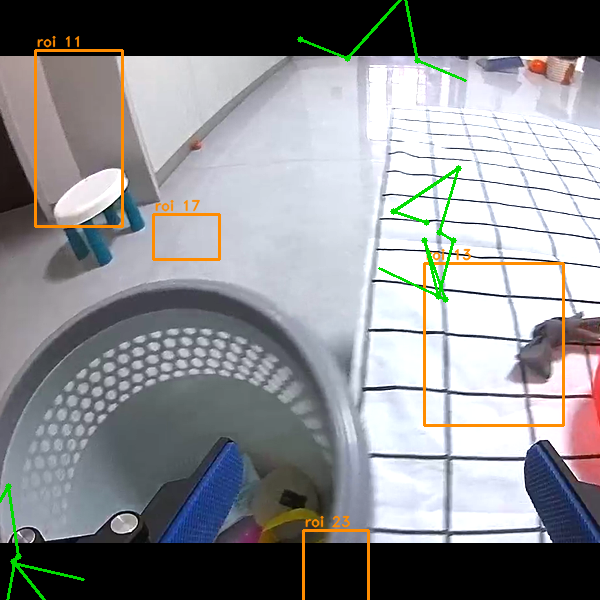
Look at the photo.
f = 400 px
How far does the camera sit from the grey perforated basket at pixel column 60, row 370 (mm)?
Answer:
About 261 mm
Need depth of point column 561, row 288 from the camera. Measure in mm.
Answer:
About 236 mm
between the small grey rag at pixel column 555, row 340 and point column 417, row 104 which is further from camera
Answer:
Point column 417, row 104
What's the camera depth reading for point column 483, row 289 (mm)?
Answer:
About 246 mm
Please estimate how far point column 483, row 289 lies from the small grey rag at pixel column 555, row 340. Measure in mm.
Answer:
About 64 mm
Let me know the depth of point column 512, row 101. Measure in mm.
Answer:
About 1754 mm
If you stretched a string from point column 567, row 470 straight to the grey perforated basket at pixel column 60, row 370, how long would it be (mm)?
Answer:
About 312 mm
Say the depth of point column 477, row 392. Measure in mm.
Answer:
About 196 mm
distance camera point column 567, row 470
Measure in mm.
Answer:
About 75 mm
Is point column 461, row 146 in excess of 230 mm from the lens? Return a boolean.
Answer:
True
